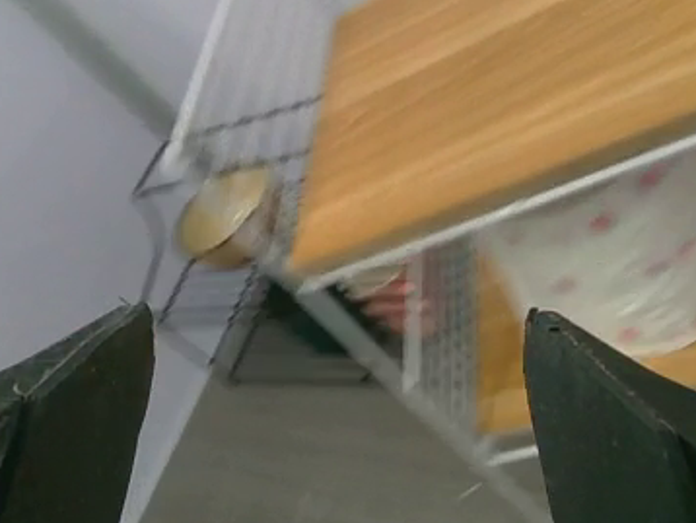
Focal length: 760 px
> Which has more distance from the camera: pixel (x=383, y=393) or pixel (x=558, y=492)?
Pixel (x=383, y=393).
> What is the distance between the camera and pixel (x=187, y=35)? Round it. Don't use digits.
Thirty-three inches.
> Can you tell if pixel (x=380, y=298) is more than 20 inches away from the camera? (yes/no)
Yes.
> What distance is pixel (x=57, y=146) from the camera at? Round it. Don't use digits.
Thirty-seven inches.
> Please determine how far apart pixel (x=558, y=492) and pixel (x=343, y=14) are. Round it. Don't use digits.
Thirteen inches.
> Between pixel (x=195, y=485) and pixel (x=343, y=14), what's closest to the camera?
Pixel (x=343, y=14).
